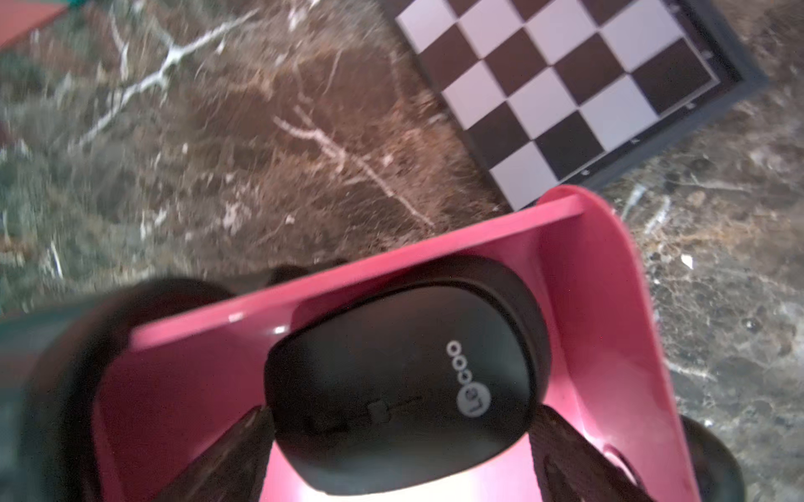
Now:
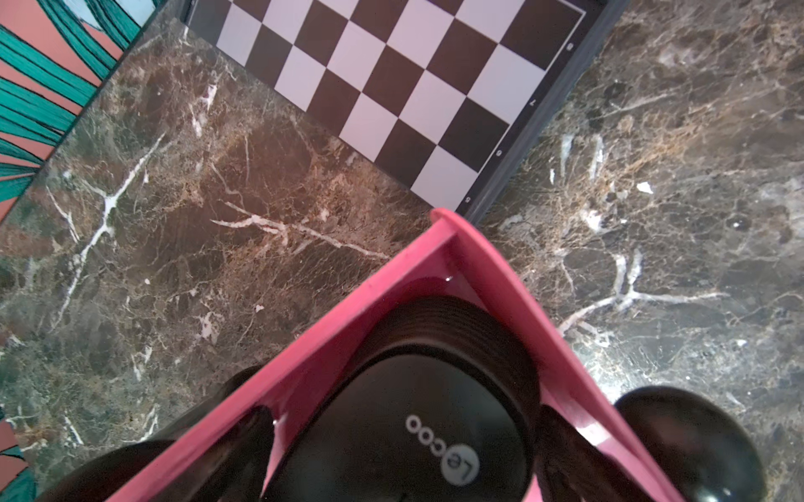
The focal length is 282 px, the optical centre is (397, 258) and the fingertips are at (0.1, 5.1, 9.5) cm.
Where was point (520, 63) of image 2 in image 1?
[638, 100]
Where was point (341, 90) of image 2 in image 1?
[461, 49]
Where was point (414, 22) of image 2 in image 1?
[558, 17]
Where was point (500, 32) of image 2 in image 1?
[634, 63]
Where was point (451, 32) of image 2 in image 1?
[589, 42]
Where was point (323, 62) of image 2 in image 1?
[456, 13]
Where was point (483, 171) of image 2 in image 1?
[563, 183]
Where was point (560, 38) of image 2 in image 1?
[684, 94]
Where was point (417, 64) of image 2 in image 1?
[544, 58]
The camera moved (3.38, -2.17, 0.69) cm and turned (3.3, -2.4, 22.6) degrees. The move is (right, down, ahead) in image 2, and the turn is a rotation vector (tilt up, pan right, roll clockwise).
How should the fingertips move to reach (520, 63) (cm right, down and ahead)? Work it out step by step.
In image 1: (638, 100)
Lens distortion: small, but non-square pixels can throw off triangulation
Estimated depth ≈ 14.3 cm
Right of the camera ≈ 6.2 cm
Down from the camera ≈ -9.2 cm
From the fingertips = (right, down, depth) - fingertips = (6.2, -9.2, 14.3) - (0.1, 5.1, 9.5) = (6.1, -14.3, 4.8) cm
Would the fingertips close on that exact spot? no
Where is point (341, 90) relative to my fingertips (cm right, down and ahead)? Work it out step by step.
In image 1: (461, 49)
Lens distortion: small, but non-square pixels can throw off triangulation
Estimated depth ≈ 17.0 cm
Right of the camera ≈ -3.4 cm
Down from the camera ≈ -9.4 cm
From the fingertips = (right, down, depth) - fingertips = (-3.4, -9.4, 17.0) - (0.1, 5.1, 9.5) = (-3.5, -14.5, 7.5) cm
Would the fingertips close on that exact spot? no
